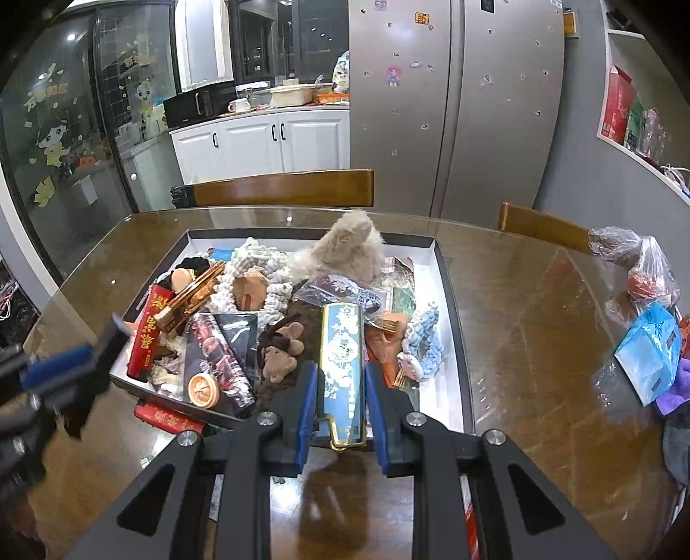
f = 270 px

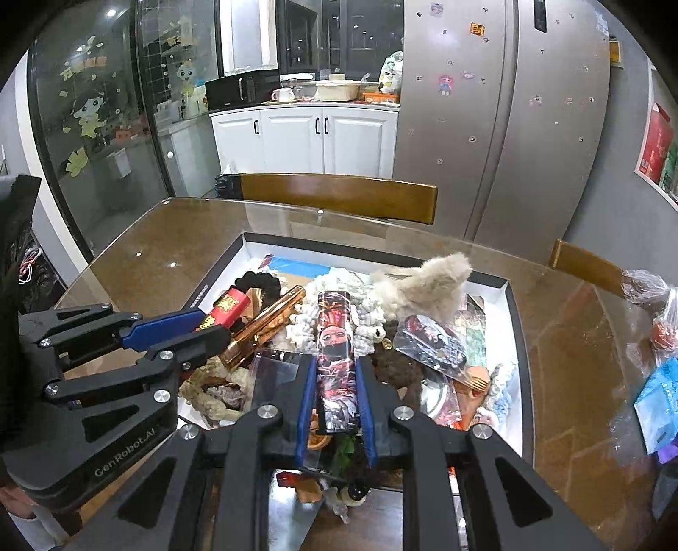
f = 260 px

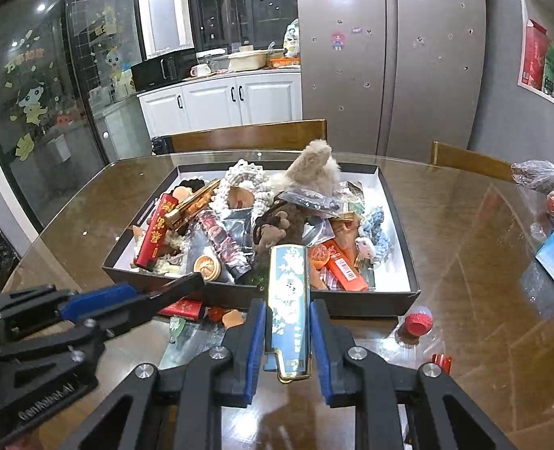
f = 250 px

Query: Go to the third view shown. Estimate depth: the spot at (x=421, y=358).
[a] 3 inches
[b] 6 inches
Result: [b]
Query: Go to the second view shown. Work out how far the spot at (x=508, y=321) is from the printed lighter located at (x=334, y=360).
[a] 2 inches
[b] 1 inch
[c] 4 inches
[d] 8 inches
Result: [d]
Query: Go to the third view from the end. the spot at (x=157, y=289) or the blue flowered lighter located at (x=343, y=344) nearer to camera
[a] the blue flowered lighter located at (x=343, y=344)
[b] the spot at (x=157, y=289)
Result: [a]
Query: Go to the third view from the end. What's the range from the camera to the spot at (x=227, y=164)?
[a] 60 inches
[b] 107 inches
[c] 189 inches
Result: [a]
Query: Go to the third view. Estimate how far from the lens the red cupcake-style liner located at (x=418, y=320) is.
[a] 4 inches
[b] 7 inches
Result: [b]
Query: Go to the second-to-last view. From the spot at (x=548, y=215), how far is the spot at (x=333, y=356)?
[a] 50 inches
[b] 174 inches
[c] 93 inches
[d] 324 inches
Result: [a]
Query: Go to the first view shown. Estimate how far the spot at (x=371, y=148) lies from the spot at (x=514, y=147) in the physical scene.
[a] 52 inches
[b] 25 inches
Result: [b]
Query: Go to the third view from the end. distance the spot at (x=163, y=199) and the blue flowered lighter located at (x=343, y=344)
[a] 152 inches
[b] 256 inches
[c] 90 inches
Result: [c]
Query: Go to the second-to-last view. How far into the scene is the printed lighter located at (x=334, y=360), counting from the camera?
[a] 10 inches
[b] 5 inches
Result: [b]
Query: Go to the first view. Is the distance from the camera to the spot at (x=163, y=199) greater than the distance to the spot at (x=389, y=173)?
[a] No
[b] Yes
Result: [b]
